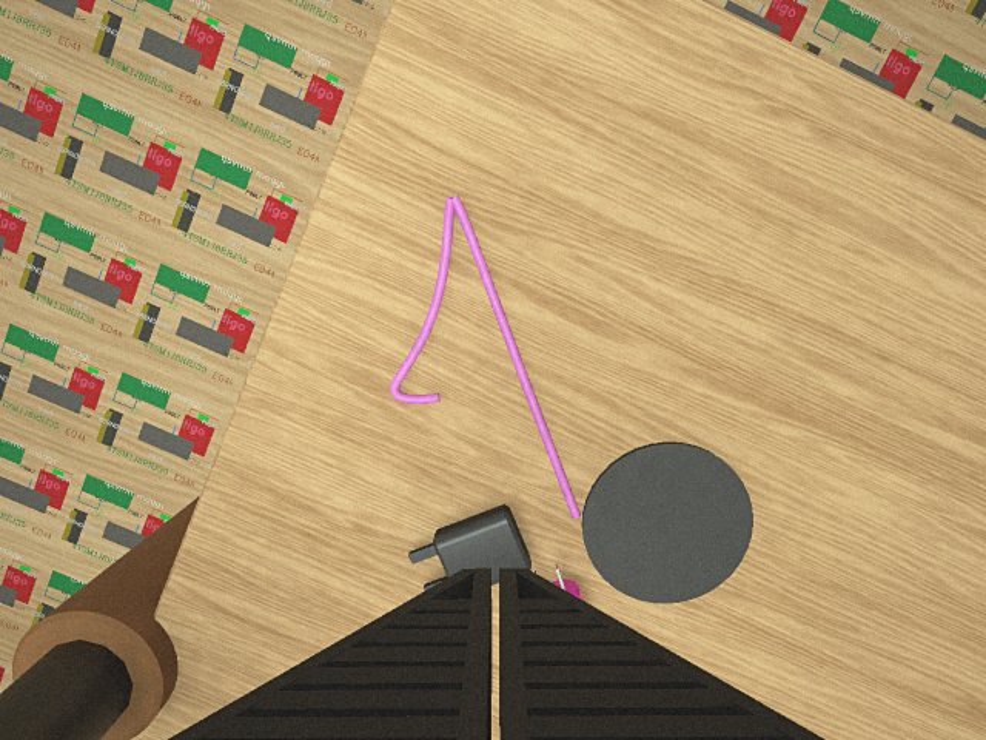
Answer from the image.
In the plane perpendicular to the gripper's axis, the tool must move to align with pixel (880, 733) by 23.9 cm to the right and 24.2 cm down.
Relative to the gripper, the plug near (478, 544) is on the left.
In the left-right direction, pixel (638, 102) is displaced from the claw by 7.4 cm to the right.
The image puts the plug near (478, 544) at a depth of 34.5 cm.
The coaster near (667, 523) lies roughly 29.4 cm from the fingertips.
